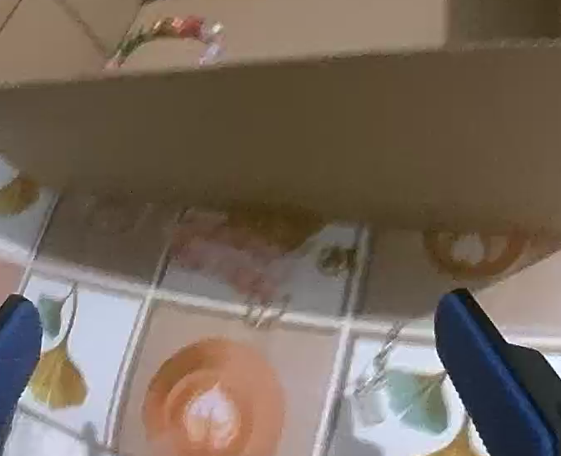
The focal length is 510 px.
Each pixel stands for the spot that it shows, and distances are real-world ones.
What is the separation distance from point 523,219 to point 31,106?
19.4 cm

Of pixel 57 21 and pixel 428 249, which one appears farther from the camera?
pixel 57 21

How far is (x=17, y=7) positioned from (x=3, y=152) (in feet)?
0.303

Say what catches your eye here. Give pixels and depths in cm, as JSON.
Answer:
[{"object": "small earring", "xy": [373, 378], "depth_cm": 19.1}]

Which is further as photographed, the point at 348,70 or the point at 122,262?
the point at 122,262

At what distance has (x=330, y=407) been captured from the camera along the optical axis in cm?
19.2

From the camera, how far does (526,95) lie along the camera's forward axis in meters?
0.108

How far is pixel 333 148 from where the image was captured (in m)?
0.158

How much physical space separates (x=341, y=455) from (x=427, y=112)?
0.130 meters

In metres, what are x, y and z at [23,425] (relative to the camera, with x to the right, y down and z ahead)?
(-0.137, 0.113, 0.241)

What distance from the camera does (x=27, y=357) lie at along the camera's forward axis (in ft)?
0.327

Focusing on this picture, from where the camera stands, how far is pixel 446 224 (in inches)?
7.73

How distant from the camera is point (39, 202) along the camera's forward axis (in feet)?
1.007

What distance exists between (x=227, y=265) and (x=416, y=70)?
0.148 metres

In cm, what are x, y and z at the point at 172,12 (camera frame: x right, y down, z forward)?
(-7.7, -15.4, 34.0)

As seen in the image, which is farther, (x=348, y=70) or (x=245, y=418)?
(x=245, y=418)

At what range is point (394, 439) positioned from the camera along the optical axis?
6.98 inches

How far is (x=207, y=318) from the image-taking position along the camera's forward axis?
0.228 metres
